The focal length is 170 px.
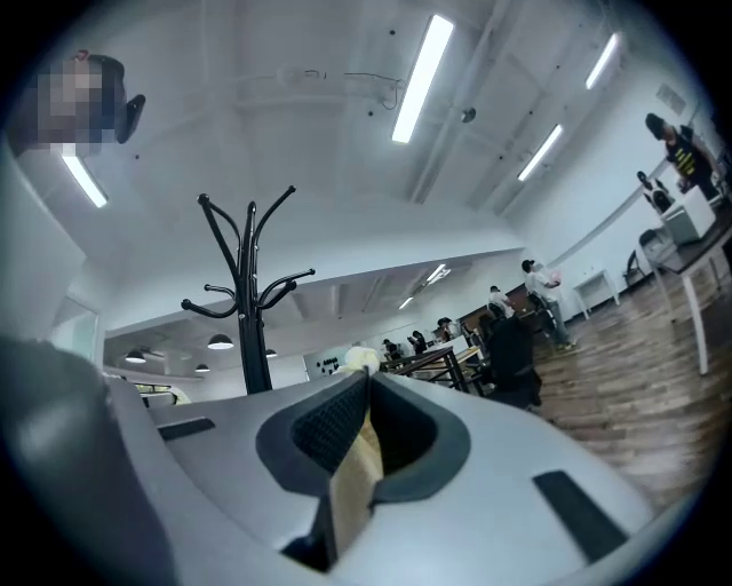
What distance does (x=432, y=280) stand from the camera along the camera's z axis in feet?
17.08

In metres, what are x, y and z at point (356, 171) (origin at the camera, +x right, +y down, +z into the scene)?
(-0.190, -1.828, 2.325)

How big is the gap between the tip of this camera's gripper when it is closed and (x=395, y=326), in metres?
6.45

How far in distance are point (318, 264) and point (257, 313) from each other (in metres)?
1.68

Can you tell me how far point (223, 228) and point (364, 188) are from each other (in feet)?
7.25

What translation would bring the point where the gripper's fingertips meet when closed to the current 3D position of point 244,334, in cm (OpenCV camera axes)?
(-25.5, 3.9, 20.6)

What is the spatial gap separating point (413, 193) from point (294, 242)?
7.306 feet

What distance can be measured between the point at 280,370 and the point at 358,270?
6.08 meters

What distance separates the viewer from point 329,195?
2581 millimetres

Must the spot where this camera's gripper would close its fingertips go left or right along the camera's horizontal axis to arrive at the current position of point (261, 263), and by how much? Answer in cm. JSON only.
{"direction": "left", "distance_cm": 124.3}

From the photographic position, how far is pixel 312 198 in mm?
2478

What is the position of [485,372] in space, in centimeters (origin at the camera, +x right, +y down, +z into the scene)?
(146.3, 102.3, 180.9)

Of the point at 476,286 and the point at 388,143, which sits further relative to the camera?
the point at 476,286

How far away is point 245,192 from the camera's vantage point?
2.12m

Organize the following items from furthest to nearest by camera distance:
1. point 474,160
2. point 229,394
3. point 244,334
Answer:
point 229,394 → point 474,160 → point 244,334

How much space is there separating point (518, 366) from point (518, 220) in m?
3.89

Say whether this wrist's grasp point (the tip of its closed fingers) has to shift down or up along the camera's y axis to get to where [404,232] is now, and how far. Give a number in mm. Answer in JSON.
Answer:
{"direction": "up", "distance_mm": 928}

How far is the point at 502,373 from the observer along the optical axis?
137.5 centimetres

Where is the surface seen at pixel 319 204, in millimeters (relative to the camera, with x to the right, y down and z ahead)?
(-756, -1337, 2450)

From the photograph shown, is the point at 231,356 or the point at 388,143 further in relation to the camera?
the point at 231,356

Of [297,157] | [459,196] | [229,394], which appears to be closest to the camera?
[297,157]

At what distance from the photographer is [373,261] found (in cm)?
214.1

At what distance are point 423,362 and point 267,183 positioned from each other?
3230 mm

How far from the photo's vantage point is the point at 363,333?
6.80 metres

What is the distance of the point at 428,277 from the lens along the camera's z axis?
207.42 inches

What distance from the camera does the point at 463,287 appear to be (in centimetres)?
527.3
